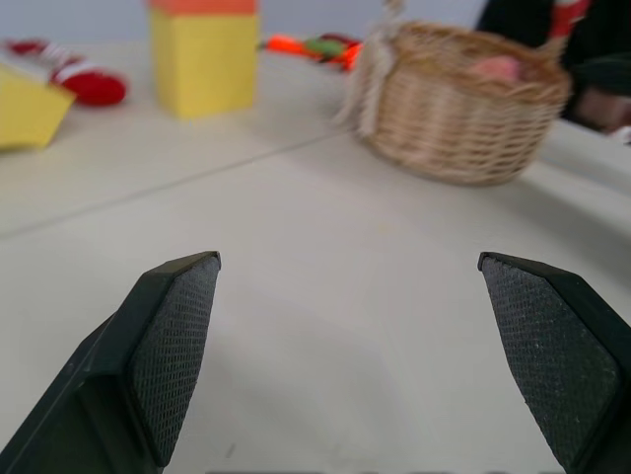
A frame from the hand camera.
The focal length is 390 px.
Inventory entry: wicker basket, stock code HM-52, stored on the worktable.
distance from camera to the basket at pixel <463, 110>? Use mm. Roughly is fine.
approx. 328 millimetres
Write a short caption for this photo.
Open gripper above a cluttered white table
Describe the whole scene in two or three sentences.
Two dark gripper fingers with textured inner pads reach in from the lower corners over a pale tabletop. Toward the back, out of focus, are a woven wicker basket with something pinkish inside, a yellow block-like object with an orange-red top, and several other colorful items. The middle of the table is empty.
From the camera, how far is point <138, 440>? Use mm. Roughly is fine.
approx. 64 millimetres
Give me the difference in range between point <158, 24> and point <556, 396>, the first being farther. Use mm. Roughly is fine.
approx. 293 millimetres
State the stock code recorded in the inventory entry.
The stock code recorded is HM-52.
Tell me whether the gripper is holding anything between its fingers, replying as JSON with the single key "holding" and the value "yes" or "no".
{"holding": "no"}
